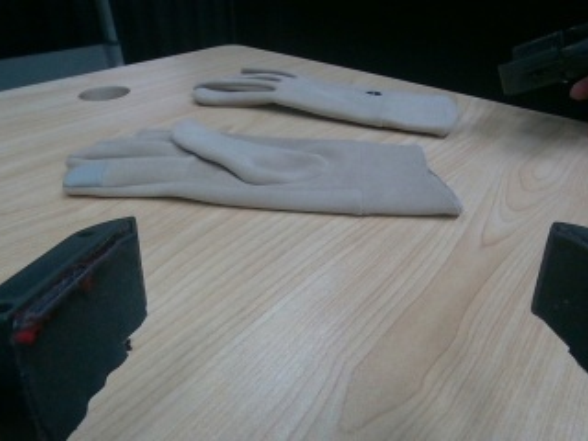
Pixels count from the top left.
Figure out the depth difference between the point at [247, 283] and the closer point at [541, 294]
(in inches) Don't use digits. Four inches.
Is the camera closer to the point at [267, 394] than to the point at [318, 114]? Yes.
I want to know how far the point at [54, 304] is from the point at [318, 114]. (in inches) Don't use digits. Thirteen inches.
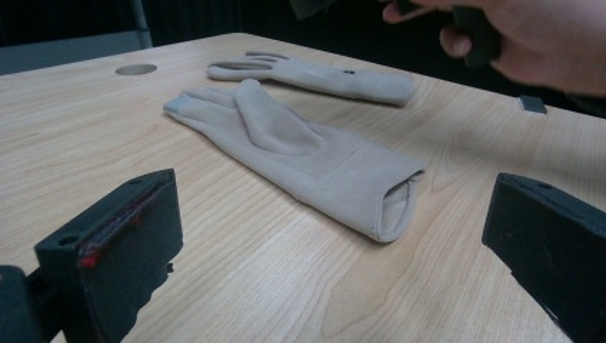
Figure out the depth difference between the point at [285, 216] and the closer point at [127, 289]
(in inches) Don't use digits. Five inches.
Is the camera closer to the point at [163, 215] than to the point at [536, 22]? Yes.
I want to know how far the point at [127, 289] is from the point at [536, 22]. (in inches) Don't use digits. Nine inches.
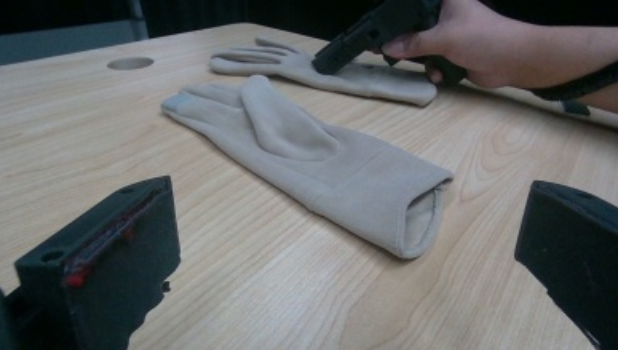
Figure out the depth difference between the point at [566, 75] and the closer point at [281, 186]
(in inches) Don't use digits. Three inches.
Is the camera closer to the point at [577, 208] than to the point at [507, 123]? Yes.
I want to know how far the point at [566, 75] is from the point at [88, 234]. (in inches) Don't use digits. Fourteen inches.
